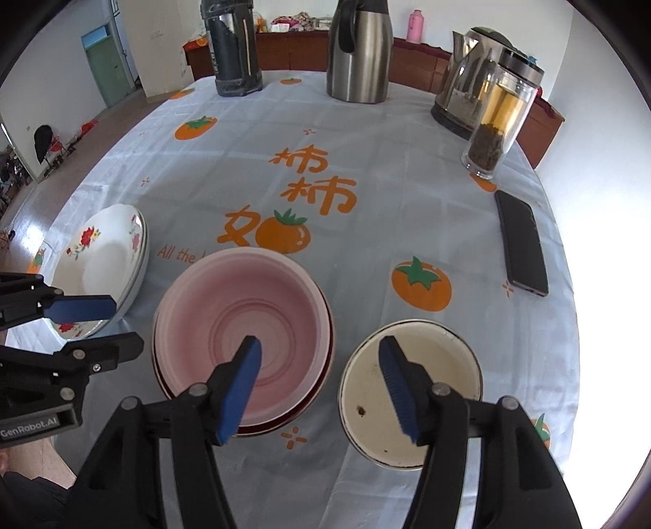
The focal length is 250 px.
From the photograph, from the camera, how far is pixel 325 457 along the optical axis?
0.159 meters

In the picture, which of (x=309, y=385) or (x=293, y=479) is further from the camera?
(x=293, y=479)

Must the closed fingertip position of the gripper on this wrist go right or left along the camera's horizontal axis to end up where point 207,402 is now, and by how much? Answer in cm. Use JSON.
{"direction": "left", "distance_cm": 3.9}

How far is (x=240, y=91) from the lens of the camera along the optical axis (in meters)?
0.429

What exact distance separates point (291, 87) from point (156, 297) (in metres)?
0.530

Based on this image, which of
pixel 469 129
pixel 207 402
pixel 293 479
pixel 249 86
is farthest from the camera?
pixel 249 86

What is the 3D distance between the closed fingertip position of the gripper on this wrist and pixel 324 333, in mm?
13

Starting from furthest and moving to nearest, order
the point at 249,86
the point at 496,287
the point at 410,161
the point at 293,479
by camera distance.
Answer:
1. the point at 249,86
2. the point at 410,161
3. the point at 496,287
4. the point at 293,479

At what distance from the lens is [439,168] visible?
0.310m

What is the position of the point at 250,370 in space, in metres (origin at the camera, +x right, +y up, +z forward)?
(-0.030, -0.040, 0.100)

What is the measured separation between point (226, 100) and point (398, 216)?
48.2cm

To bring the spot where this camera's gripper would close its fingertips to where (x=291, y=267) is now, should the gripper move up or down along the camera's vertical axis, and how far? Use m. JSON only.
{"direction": "up", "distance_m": 0.044}

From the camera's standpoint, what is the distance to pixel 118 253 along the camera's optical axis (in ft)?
0.745

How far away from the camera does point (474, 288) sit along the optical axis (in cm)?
22.5

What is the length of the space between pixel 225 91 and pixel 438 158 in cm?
48.9

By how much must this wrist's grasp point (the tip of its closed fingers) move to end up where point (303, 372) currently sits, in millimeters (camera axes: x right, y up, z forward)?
(-10, -20, 14)

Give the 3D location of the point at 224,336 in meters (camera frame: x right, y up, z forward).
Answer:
(-0.077, -0.048, 0.191)

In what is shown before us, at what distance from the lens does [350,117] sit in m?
0.372

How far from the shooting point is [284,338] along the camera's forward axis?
0.621 ft

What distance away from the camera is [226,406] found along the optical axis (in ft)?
0.238

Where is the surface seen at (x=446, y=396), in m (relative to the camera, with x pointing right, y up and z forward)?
(0.043, -0.040, 0.069)

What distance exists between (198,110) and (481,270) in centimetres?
61.0

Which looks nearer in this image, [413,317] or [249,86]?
[413,317]

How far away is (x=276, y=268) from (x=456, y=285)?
18.0 cm

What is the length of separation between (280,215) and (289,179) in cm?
6.1

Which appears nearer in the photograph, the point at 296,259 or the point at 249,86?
the point at 296,259

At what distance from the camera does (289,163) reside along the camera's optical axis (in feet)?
1.002
